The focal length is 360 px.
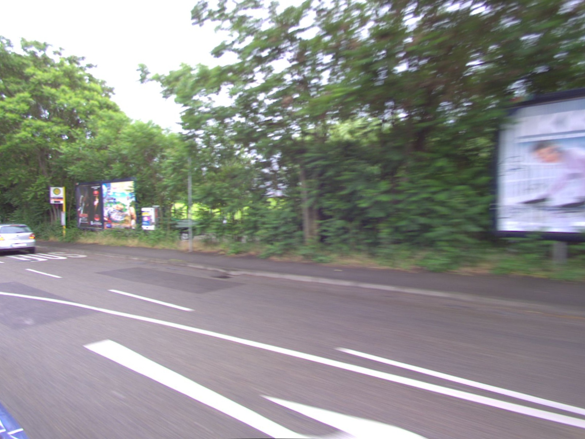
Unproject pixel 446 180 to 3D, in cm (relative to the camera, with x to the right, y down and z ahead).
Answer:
(365, -89, 883)

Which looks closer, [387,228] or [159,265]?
[387,228]

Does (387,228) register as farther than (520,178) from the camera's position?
Yes

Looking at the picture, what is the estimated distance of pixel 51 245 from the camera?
72.7ft

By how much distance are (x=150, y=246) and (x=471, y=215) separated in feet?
42.4

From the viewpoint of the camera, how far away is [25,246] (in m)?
15.8

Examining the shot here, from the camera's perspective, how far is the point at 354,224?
11956mm

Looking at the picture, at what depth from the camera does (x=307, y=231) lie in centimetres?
1119

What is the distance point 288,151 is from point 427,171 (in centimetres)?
448

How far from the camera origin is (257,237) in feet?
39.3

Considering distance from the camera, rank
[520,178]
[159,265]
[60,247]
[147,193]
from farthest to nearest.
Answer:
1. [60,247]
2. [147,193]
3. [159,265]
4. [520,178]

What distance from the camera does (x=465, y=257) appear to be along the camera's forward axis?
786cm

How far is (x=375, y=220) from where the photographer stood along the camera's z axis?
28.7 ft

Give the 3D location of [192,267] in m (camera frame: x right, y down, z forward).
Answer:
(-3.13, 1.48, 11.31)

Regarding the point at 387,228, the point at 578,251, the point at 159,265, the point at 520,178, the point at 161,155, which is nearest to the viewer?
the point at 578,251

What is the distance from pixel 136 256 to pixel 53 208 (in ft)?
43.3

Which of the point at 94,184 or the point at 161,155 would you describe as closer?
the point at 161,155

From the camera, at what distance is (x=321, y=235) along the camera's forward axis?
33.2 feet

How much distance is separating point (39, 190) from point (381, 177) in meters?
21.5

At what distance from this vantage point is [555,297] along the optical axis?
7414mm

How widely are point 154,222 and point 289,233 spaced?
870cm

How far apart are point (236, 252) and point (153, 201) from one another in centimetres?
773

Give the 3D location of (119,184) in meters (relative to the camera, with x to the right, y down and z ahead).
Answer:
(-9.14, -1.77, 18.78)
